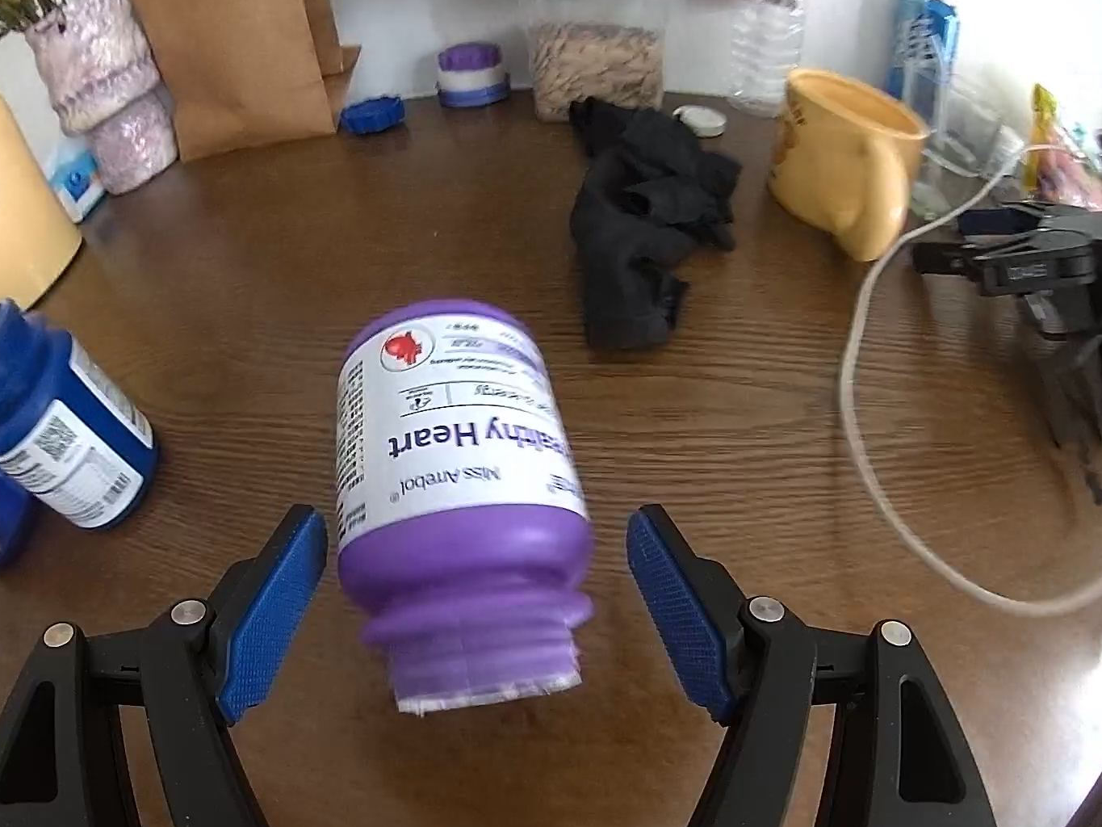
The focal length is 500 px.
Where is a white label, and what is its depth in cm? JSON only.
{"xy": [457, 476], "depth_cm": 9.9}
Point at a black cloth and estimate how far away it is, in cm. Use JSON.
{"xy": [647, 233], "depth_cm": 19.7}
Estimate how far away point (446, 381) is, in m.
0.114
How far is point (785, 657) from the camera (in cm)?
5.8
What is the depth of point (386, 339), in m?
0.126
